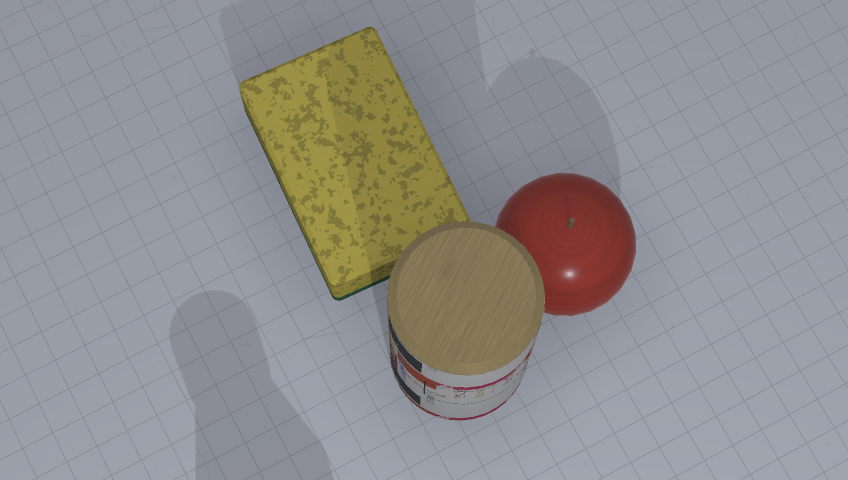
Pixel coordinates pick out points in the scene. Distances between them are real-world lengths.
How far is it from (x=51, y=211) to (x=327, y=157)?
0.468 ft

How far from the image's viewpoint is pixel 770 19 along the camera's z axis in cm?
87.7

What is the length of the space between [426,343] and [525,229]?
4.09 inches

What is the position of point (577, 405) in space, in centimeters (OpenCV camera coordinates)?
(7.4, 7.9, 82.3)

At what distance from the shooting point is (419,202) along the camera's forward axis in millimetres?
814

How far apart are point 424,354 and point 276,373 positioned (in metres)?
0.140

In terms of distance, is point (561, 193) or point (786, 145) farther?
point (786, 145)

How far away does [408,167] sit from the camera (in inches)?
32.23

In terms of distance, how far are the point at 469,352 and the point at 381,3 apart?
0.800 feet

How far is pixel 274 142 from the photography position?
82.1cm

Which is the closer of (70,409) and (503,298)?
(503,298)

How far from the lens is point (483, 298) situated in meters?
0.711

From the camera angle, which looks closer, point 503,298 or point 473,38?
point 503,298

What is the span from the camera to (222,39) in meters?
0.871

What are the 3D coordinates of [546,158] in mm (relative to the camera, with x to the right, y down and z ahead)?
(61, -41, 856)

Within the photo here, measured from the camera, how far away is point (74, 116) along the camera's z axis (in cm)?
86.0

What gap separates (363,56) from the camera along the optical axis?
2.735ft
